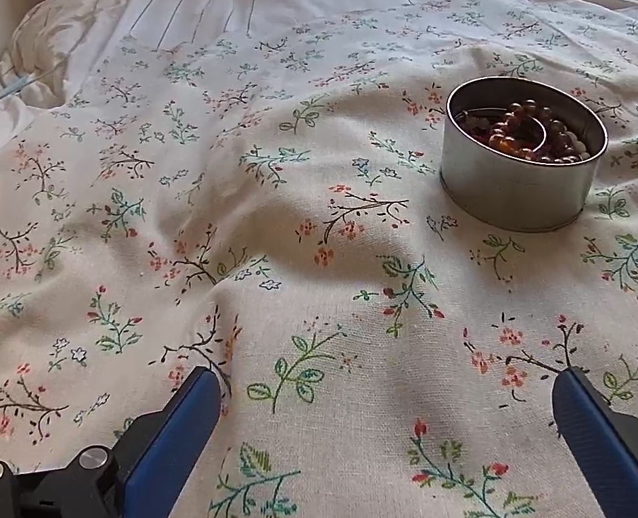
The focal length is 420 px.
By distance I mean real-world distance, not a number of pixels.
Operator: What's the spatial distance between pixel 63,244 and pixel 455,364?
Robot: 9.8 in.
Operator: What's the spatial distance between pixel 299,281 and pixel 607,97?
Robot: 10.4 in.
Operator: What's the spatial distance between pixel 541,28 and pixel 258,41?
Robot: 12.9 in.
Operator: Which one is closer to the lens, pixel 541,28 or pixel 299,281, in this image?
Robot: Pixel 299,281.
